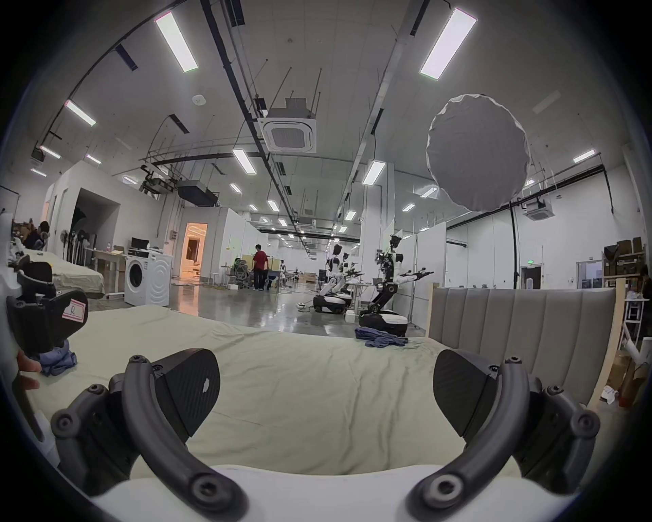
In this picture, how far from the camera is the spot at pixel (218, 108)?
A. 4.0 m
B. 6.7 m
A. 4.0 m
Distance of the spot at pixel (218, 108) relative to the spot at pixel (391, 195)?
A. 6.6 m
B. 4.4 m
C. 2.9 m
A. 6.6 m
The spot at pixel (227, 221) is it farther from camera than the spot at pixel (326, 205)?
A. No
B. Yes
A. No
How much farther off is the spot at pixel (179, 203) than the spot at pixel (231, 351)?
A. 1.8 m
B. 9.9 m
C. 3.2 m
D. 5.6 m
D. 5.6 m
What depth does the camera see the spot at pixel (442, 171) at?
A. 1.7 m
B. 1.2 m
B. 1.2 m
